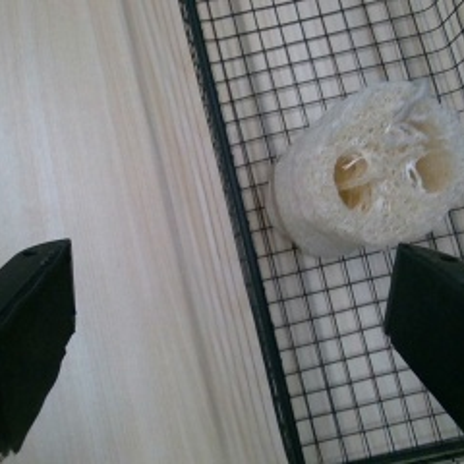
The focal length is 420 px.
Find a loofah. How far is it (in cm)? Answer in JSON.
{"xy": [372, 178], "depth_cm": 16.1}
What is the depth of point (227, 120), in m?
0.25
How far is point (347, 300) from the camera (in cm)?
23.4
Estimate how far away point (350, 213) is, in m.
0.16
